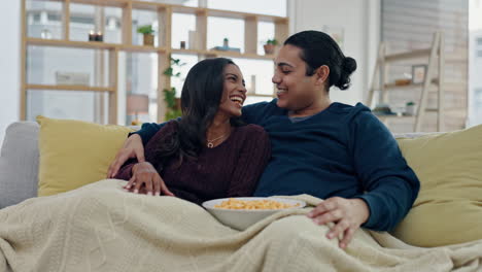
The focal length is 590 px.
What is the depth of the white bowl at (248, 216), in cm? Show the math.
Edges: (202, 205), (305, 205)
Real size ≈ 25.6 cm
Size in pixels = 305 - 202 = 103 px
Depth = focal length · real size / size in pixels = 590 · 25.6 / 103 = 146.6 cm
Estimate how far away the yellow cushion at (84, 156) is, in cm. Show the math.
Edges: (39, 130), (131, 130)
Real size ≈ 31.8 cm
Size in pixels = 131 - 39 = 92 px
Depth = focal length · real size / size in pixels = 590 · 31.8 / 92 = 203.9 cm
